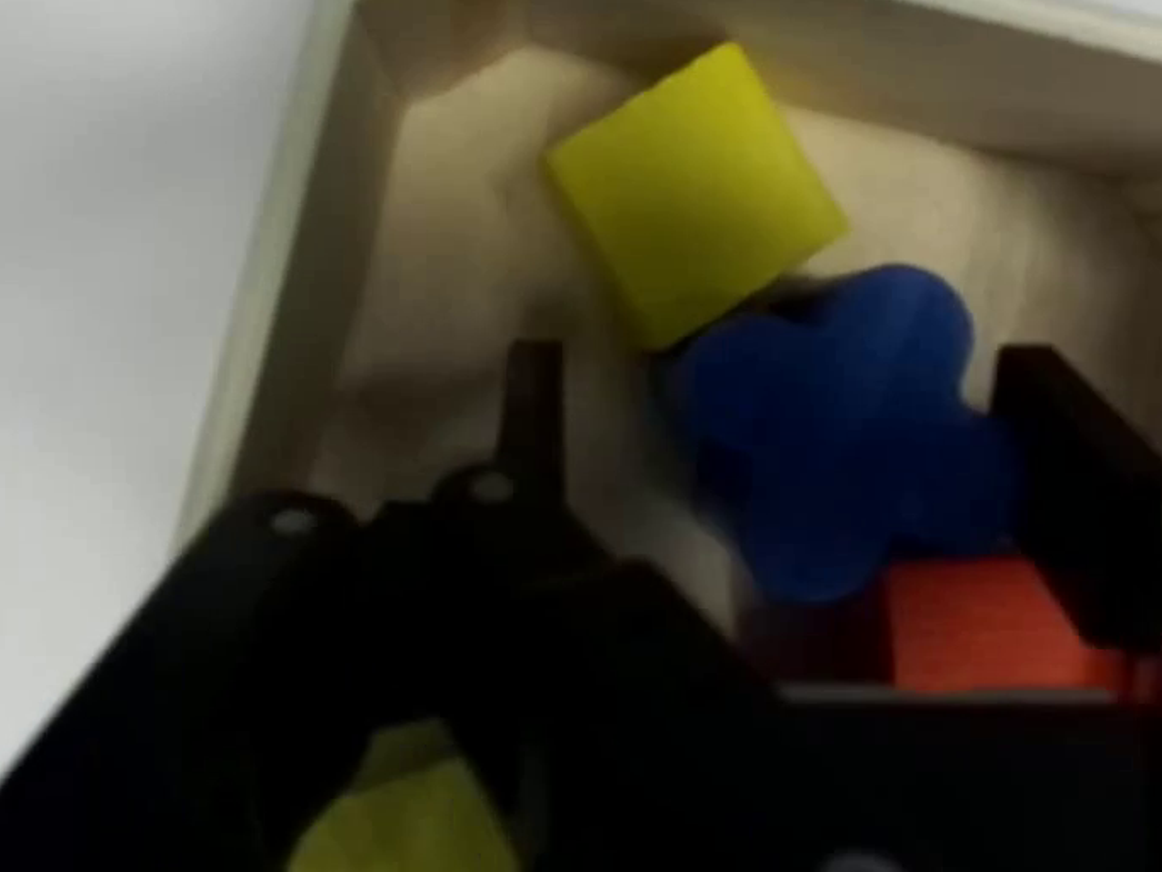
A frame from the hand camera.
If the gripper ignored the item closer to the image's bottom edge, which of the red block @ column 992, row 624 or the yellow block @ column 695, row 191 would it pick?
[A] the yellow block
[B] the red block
A
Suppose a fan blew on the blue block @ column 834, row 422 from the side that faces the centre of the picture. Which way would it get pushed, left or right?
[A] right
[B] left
A
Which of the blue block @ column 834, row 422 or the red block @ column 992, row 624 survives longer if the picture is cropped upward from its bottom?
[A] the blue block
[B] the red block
A
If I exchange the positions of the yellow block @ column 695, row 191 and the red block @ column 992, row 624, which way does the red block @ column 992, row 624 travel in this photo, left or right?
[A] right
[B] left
B
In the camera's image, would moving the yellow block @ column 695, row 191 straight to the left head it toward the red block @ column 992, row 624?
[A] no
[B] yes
A
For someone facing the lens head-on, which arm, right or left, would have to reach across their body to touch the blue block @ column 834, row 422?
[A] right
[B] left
A
